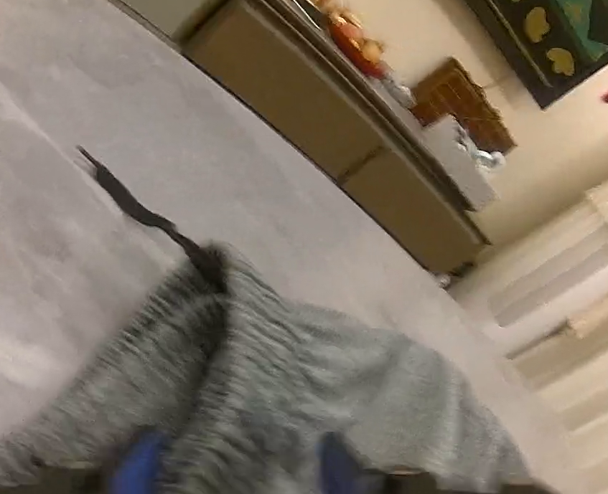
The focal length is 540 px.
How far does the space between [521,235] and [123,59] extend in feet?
6.816

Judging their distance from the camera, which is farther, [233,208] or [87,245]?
[233,208]

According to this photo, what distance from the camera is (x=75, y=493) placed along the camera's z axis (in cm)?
8.1

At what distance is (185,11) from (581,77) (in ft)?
4.096

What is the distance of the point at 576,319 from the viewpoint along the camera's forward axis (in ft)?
6.059

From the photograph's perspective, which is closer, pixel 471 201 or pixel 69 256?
pixel 69 256

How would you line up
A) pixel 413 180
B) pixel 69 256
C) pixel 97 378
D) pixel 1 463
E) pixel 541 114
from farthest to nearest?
pixel 541 114
pixel 413 180
pixel 69 256
pixel 97 378
pixel 1 463

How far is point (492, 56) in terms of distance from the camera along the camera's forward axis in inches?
64.47

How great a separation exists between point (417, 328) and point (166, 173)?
25.8 centimetres

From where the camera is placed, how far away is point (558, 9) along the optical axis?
141.5cm

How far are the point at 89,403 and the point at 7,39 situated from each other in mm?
192

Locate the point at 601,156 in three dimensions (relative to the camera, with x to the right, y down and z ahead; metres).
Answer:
(1.178, -0.391, 1.884)

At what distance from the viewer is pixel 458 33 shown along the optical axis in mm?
1588

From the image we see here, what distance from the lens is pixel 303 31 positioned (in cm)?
123.2

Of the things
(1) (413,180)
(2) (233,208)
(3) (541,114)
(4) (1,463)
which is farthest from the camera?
(3) (541,114)

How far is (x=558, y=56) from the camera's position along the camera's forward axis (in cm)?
151.7

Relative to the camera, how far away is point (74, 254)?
0.183 m

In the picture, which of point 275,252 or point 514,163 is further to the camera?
point 514,163

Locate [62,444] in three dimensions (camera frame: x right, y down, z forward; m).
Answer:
(-0.066, 0.054, 0.131)

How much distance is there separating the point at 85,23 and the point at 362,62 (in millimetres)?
1179

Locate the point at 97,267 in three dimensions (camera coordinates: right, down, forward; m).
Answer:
(-0.076, 0.007, 0.189)

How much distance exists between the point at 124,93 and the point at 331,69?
42.94 inches

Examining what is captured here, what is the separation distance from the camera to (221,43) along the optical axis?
1.198 meters
